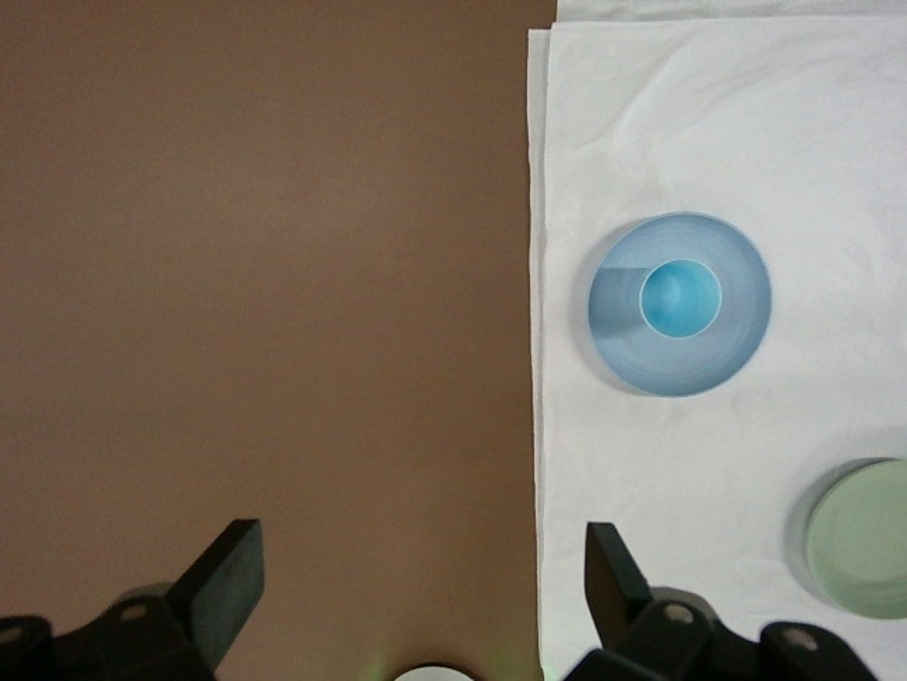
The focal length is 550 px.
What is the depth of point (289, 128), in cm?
58.4
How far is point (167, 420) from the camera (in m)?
0.64
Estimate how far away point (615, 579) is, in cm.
11.9
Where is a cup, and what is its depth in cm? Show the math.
Position in the image: (678, 297)
Edge pixels: (639, 298), (720, 298)
Apparent span = 720 - 639 = 81 px
Real span: about 8.6 cm
Depth = focal length * real span / apparent span = 550 * 8.6 / 81 = 58.4 cm
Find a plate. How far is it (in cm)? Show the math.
Position in the image: (736, 349)
Edge pixels: (587, 305), (771, 305)
Apparent span = 771 - 587 = 184 px
Real span: about 20.2 cm
Depth = focal length * real span / apparent span = 550 * 20.2 / 184 = 60.4 cm
